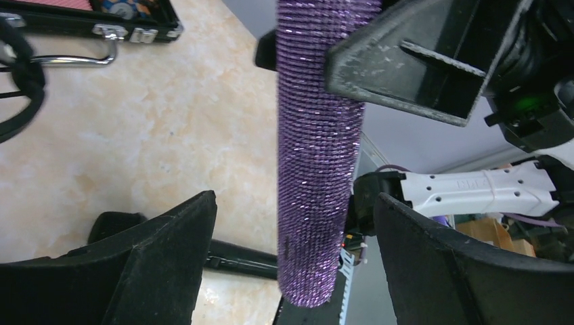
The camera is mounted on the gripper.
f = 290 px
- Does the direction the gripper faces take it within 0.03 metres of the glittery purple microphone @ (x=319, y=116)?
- no
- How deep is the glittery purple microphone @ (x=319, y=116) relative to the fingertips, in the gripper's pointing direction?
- 0.010 metres
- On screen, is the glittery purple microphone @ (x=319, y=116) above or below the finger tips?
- above
